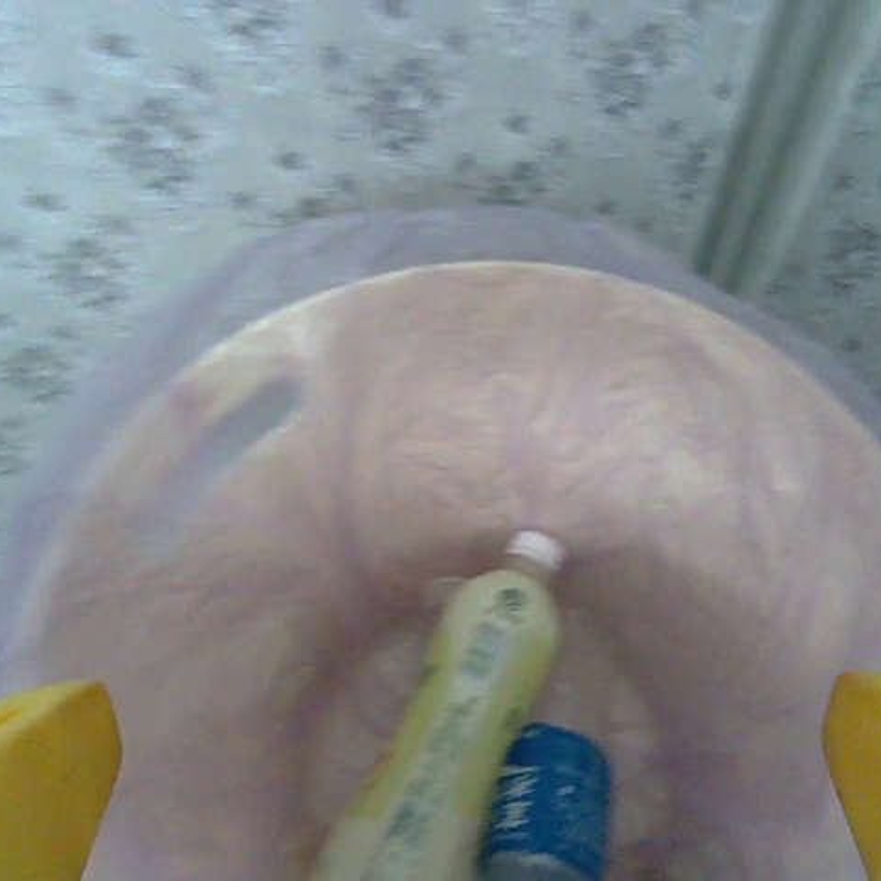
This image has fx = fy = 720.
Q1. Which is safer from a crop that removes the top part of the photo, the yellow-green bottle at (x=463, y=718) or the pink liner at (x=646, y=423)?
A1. The yellow-green bottle

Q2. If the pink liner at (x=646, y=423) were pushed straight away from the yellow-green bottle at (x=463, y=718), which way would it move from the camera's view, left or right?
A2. Right

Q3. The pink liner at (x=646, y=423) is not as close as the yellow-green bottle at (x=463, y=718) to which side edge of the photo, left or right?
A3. Left

